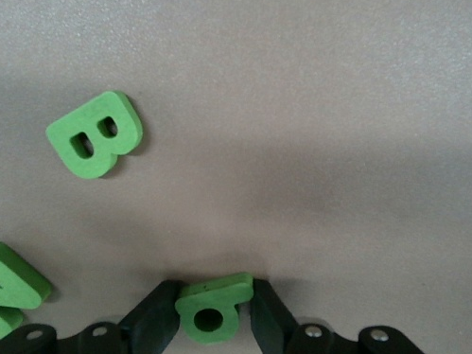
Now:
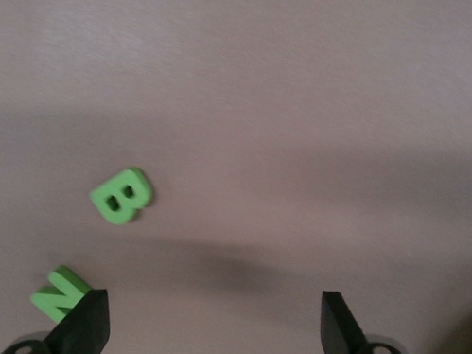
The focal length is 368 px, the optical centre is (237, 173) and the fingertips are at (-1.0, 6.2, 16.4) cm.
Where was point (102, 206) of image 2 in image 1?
[66, 150]
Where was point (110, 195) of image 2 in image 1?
[79, 132]
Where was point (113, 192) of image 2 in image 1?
[85, 128]
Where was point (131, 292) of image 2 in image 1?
[100, 286]
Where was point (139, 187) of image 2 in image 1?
[125, 121]
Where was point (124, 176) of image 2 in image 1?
[103, 102]
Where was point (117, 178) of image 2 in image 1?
[92, 105]
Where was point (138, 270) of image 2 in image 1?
[115, 251]
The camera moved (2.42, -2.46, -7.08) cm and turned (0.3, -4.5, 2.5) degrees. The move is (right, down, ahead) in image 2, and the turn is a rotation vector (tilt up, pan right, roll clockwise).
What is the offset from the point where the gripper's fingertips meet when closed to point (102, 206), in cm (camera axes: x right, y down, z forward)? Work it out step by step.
Same point in image 1: (66, 150)
Lens distortion: small
Without the rotation = (66, 150) rotated by (-0.3, 4.5, -2.5) degrees = (99, 159)
Shift in y = 159 − 206 = -47 px
Pixels from centre = 159 − 173 = -14 px
Depth = (focal length × move down − pixels from centre × move ahead) / shift = (368 × (-2.46) − (-14) × (-7.08)) / (-47) = (-905.28 − 99.12) / (-47) = -1004.4 / (-47) = 21.4 cm
Right of the camera = (x − centre x) × depth / focal length = (102 − 237) × 21.4 / 368 = -7.9 cm
Down from the camera = (y − centre y) × depth / focal length = (206 − 173) × 21.4 / 368 = 1.9 cm
Offset = (right, down, depth) − fingertips = (-7.9, 1.9, 21.4) − (-1.0, 6.2, 16.4) = (-6.9, -4.3, 5.0) cm
Between the fingers? no
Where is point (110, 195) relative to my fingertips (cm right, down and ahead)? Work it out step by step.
Same point in image 1: (79, 132)
Lens distortion: small
Without the rotation = (79, 132) rotated by (-0.3, 4.5, -2.5) degrees = (111, 141)
Shift in y = 141 − 195 = -54 px
Pixels from centre = 141 − 173 = -32 px
Depth = (focal length × move down − pixels from centre × move ahead) / shift = (368 × (-2.46) − (-32) × (-7.08)) / (-54) = (-905.28 − 226.56) / (-54) = -1131.84 / (-54) = 21.0 cm
Right of the camera = (x − centre x) × depth / focal length = (110 − 237) × 21.0 / 368 = -7.2 cm
Down from the camera = (y − centre y) × depth / focal length = (195 − 173) × 21.0 / 368 = 1.3 cm
Offset = (right, down, depth) − fingertips = (-7.2, 1.3, 21.0) − (-1.0, 6.2, 16.4) = (-6.2, -4.9, 4.6) cm
Between the fingers? no
